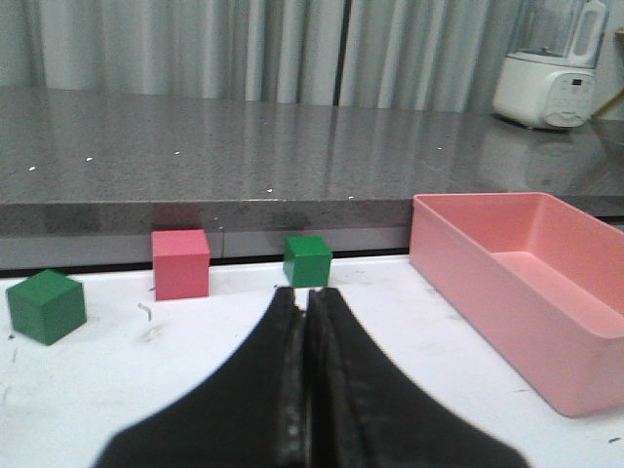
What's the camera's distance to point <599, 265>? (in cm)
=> About 66.0 cm.
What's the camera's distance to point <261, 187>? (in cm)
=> About 64.3 cm.
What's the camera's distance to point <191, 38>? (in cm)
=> About 110.6 cm.
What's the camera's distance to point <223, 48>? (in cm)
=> About 113.3 cm.
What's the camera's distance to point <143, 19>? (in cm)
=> About 103.6 cm.
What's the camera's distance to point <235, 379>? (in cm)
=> About 7.6 cm.
